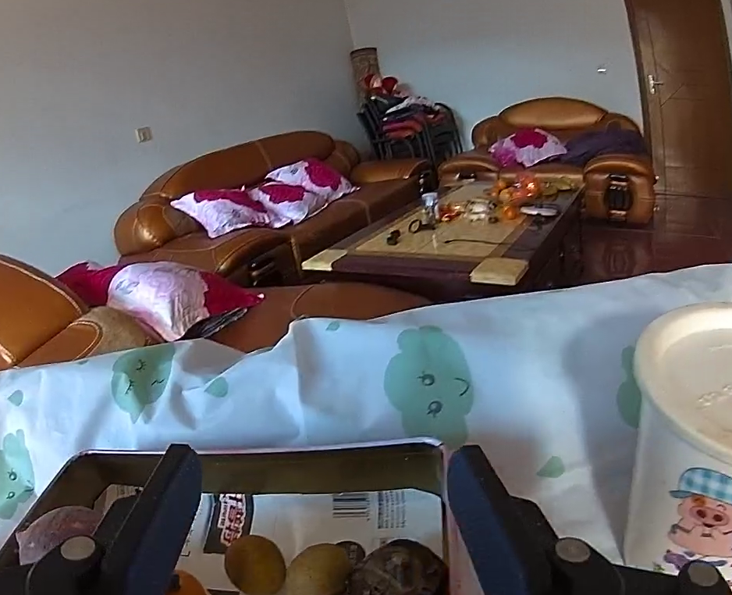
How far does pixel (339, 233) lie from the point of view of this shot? about 8.5 feet
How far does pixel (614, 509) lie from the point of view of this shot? about 0.6 feet
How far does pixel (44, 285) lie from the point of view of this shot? about 3.6 feet
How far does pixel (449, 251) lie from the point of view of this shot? about 5.1 feet
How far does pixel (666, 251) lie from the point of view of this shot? about 8.3 feet
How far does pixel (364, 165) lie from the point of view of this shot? about 11.8 feet
